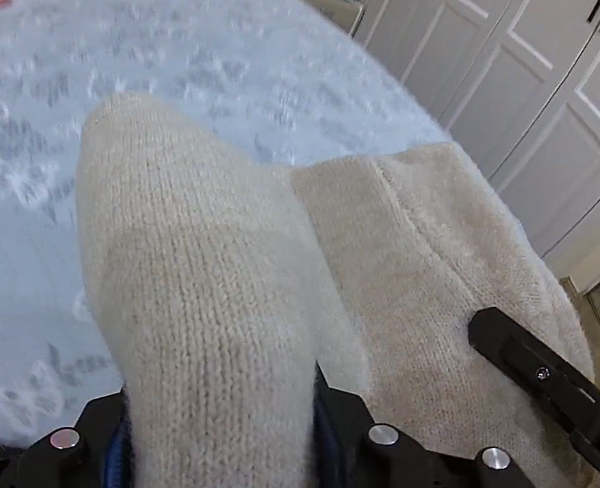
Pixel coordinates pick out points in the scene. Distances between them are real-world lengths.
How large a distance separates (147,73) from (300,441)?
2.498 feet

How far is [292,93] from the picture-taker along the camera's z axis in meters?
0.816

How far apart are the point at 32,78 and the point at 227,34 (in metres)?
0.553

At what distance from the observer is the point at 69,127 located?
50.2 centimetres

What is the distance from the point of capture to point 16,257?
34.2 cm

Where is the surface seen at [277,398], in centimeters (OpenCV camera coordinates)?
(-0.4, 3.1, 7.5)

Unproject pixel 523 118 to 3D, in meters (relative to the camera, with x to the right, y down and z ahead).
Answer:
(0.931, -0.503, 1.355)

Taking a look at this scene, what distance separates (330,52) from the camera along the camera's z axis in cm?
111.5

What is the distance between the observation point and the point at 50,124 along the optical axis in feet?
1.614

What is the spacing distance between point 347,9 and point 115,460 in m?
2.373

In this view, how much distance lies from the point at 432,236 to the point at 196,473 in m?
0.136

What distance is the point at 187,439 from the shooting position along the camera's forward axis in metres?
0.066

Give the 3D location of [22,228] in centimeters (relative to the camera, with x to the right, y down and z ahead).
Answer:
(-31.1, -2.0, 36.3)

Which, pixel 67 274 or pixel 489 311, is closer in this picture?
pixel 489 311

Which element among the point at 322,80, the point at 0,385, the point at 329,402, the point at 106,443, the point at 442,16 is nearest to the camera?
the point at 106,443

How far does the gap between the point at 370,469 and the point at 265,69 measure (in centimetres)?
91.4

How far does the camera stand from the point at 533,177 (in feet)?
4.424

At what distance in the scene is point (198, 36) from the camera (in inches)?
34.04

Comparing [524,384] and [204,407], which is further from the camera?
[524,384]

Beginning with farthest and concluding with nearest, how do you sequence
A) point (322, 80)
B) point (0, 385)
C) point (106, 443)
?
point (322, 80), point (0, 385), point (106, 443)

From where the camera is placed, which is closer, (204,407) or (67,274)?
(204,407)

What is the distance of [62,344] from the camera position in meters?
0.313
